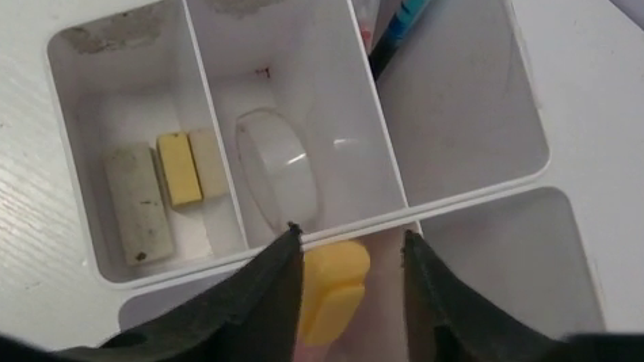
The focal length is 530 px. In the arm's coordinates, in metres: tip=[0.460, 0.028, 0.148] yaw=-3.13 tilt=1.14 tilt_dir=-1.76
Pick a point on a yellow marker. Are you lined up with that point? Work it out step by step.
Yellow marker: at (330, 286)
Where the gripper would land if it went straight down: (319, 252)
Gap right in the image ~ 0.005 m
Gap up in the image ~ -0.011 m
Image right, in the arm's axes = (cos(yaw), sin(yaw)) = (cos(-3.13), sin(-3.13)) = (-1.000, -0.012)
Image up, in the arm's axes = (-sin(yaw), cos(yaw)) = (0.012, -1.000)
Move = gap right * image right + gap up * image up = 0.005 * (-1.000, -0.012) + (-0.011) * (0.012, -1.000) = (-0.005, 0.011) m
New position = tip + move = (0.460, 0.028) + (-0.005, 0.011) = (0.455, 0.039) m
Length of the move = sqrt((-0.005)**2 + 0.011**2) = 0.012 m
Lined up (within 0.02 m)? 0.012 < 0.02, so yes
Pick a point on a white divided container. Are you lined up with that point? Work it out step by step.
White divided container: at (213, 114)
Where the gripper would land if it went straight down: (319, 252)
Gap right in the image ~ -0.035 m
Gap up in the image ~ 0.045 m
Image right, in the arm's axes = (cos(yaw), sin(yaw)) = (cos(-3.13), sin(-3.13)) = (-1.000, -0.012)
Image up, in the arm's axes = (-sin(yaw), cos(yaw)) = (0.012, -1.000)
Move = gap right * image right + gap up * image up = -0.035 * (-1.000, -0.012) + 0.045 * (0.012, -1.000) = (0.036, -0.045) m
New position = tip + move = (0.460, 0.028) + (0.036, -0.045) = (0.496, -0.017) m
Length of the move = sqrt(0.036**2 + (-0.045)**2) = 0.058 m
Lined up (within 0.02 m)? 0.058 >= 0.02, so no
